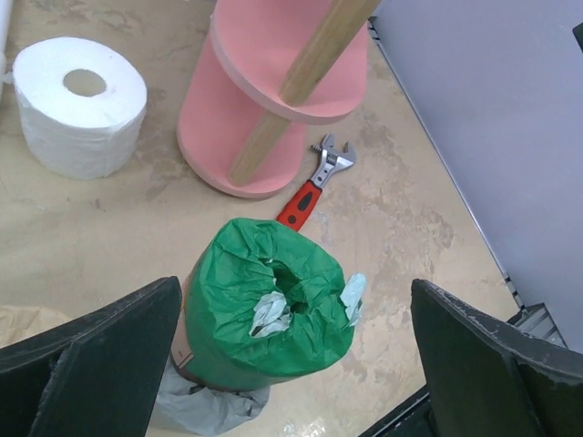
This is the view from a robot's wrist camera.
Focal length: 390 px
If a horizontal line sweeps down the photo from its top edge, which would it touch first, the green roll seen at (259, 259) or the white roll seen at (79, 86)? the white roll
If motion from the green roll seen at (259, 259)'s position to the white roll seen at (79, 86)'s position continued one more equal step, would it end up to the right or left of the white roll seen at (79, 86)? left
Compared with the green roll seen at (259, 259), does the white roll seen at (79, 86) have more room between it and the photo's bottom edge? yes
Should a hand pushing the white roll seen at (79, 86) toward the gripper rest on its left side, camera's view? yes
Dragging both straight at the camera, does the white roll seen at (79, 86) reach it before the green roll seen at (259, 259)? no
If the true camera distance of the white roll seen at (79, 86) were mistakenly recorded as the distance of the green roll seen at (259, 259), would the recorded value for the green roll seen at (259, 259) be too high or too low? too high
